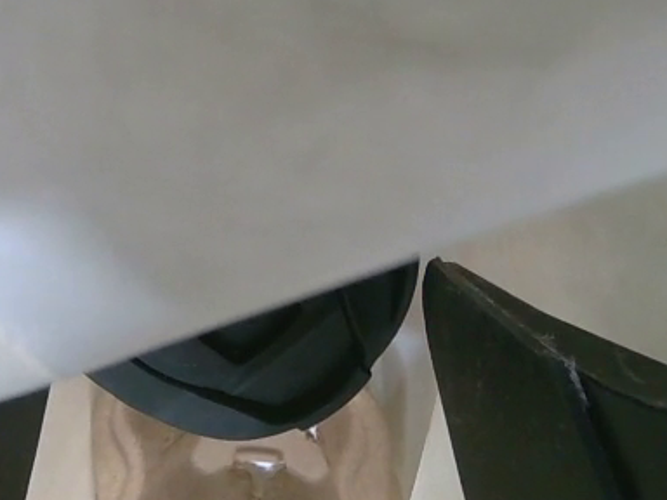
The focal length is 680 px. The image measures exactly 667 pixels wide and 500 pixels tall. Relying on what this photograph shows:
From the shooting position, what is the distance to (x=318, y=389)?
17.5 cm

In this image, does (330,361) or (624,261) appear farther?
(624,261)

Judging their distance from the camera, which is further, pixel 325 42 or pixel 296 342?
pixel 325 42

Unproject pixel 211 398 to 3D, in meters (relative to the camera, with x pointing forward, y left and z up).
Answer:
(0.171, 0.031, -0.037)

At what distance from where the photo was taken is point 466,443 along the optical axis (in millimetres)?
130

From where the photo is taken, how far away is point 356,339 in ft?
0.57

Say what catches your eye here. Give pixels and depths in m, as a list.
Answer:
- round black plastic lid (275, 365): 0.171 m

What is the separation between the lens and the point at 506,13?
0.682 feet

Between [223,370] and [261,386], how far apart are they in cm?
1.0

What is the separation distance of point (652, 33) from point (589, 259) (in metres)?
0.07

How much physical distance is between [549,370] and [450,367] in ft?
0.15

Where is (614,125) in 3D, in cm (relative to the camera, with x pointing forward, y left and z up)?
(21.4, -8.5, 3.8)

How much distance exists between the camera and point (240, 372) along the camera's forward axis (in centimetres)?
17.0

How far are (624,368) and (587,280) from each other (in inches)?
5.96

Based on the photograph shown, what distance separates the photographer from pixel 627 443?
0.08m

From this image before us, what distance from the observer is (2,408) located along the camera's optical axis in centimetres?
11.2

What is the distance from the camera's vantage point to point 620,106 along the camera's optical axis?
212 millimetres

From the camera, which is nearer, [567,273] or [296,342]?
[296,342]
